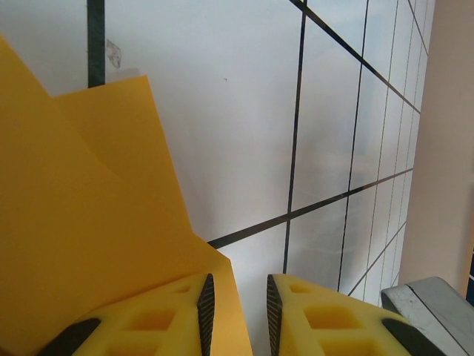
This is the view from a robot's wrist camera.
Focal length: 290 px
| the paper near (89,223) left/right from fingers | 0.033 m to the left |
